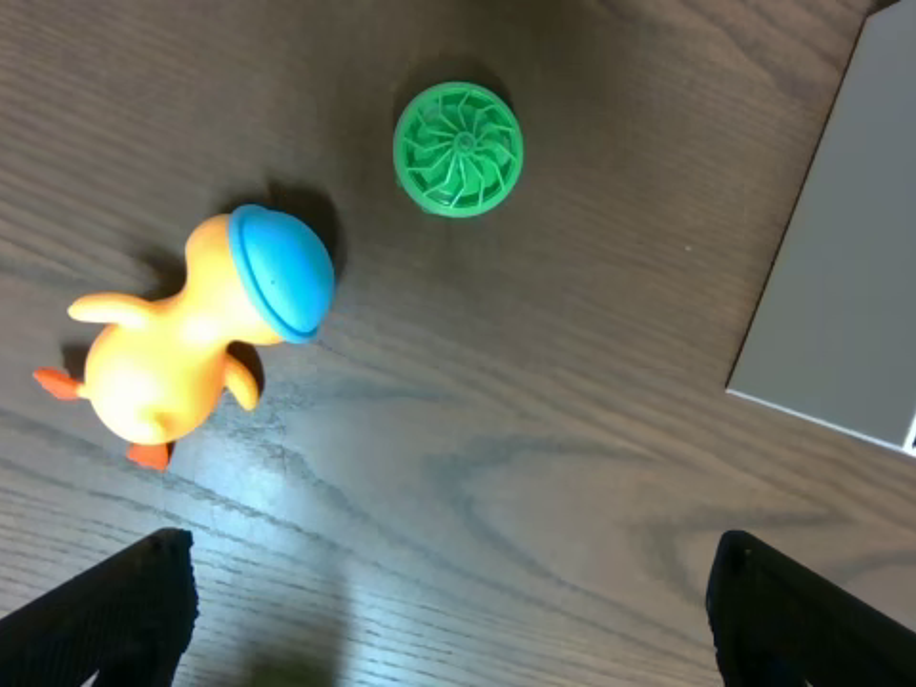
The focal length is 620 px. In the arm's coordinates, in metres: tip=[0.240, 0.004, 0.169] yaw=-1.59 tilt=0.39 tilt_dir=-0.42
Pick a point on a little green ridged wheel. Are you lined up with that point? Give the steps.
Little green ridged wheel: pixel (458, 142)
Going straight down, the gripper lands at: (373, 380)
Gap right in the picture ≈ 0.031 m
Gap up in the picture ≈ 0.098 m
Picture right, in the arm's axes = (cos(yaw), sin(yaw)) = (cos(-1.59), sin(-1.59)) = (-0.019, -1.000)
Picture up, in the arm's axes = (-sin(yaw), cos(yaw)) = (1.000, -0.019)
Move = gap right * picture right + gap up * picture up = 0.031 * (-0.019, -1.000) + 0.098 * (1.000, -0.019) = (0.097, -0.033) m
Goal = tip + move = (0.240, 0.004) + (0.097, -0.033) = (0.337, -0.029) m
Distance to move = sqrt(0.097^2 + (-0.033)^2) = 0.102 m
Lined up (within 0.02 m)? 0.102 >= 0.02, so no
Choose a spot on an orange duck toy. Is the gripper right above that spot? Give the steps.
Orange duck toy: pixel (254, 298)
Going straight down, the gripper lands at: (373, 380)
Gap right in the picture ≈ -0.043 m
Gap up in the picture ≈ 0.037 m
Picture right, in the arm's axes = (cos(yaw), sin(yaw)) = (cos(-1.59), sin(-1.59)) = (-0.019, -1.000)
Picture up, in the arm's axes = (-sin(yaw), cos(yaw)) = (1.000, -0.019)
Move = gap right * picture right + gap up * picture up = -0.043 * (-0.019, -1.000) + 0.037 * (1.000, -0.019) = (0.038, 0.042) m
Goal = tip + move = (0.240, 0.004) + (0.038, 0.042) = (0.278, 0.046) m
Distance to move = sqrt(0.038^2 + 0.042^2) = 0.057 m
Lined up (within 0.02 m)? 0.057 >= 0.02, so no
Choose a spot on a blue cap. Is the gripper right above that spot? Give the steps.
Blue cap: pixel (279, 254)
Going straight down, the gripper lands at: (373, 380)
Gap right in the picture ≈ -0.035 m
Gap up in the picture ≈ 0.052 m
Picture right, in the arm's axes = (cos(yaw), sin(yaw)) = (cos(-1.59), sin(-1.59)) = (-0.019, -1.000)
Picture up, in the arm's axes = (-sin(yaw), cos(yaw)) = (1.000, -0.019)
Move = gap right * picture right + gap up * picture up = -0.035 * (-0.019, -1.000) + 0.052 * (1.000, -0.019) = (0.053, 0.034) m
Goal = tip + move = (0.240, 0.004) + (0.053, 0.034) = (0.293, 0.038) m
Distance to move = sqrt(0.053^2 + 0.034^2) = 0.063 m
Lined up (within 0.02 m)? 0.063 >= 0.02, so no
